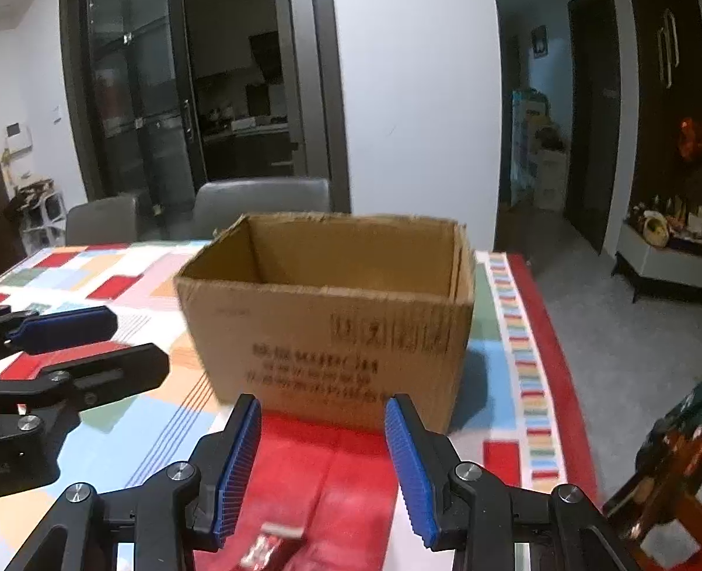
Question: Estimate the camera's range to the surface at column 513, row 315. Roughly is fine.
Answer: Estimated at 46 centimetres.

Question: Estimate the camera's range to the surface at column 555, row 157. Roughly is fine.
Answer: Estimated at 290 centimetres.

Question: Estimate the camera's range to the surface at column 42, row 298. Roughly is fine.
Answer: Estimated at 59 centimetres.

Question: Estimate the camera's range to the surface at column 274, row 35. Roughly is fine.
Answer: Estimated at 291 centimetres.

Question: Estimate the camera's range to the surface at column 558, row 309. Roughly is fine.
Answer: Estimated at 173 centimetres.

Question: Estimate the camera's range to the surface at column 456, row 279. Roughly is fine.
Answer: Estimated at 34 centimetres.

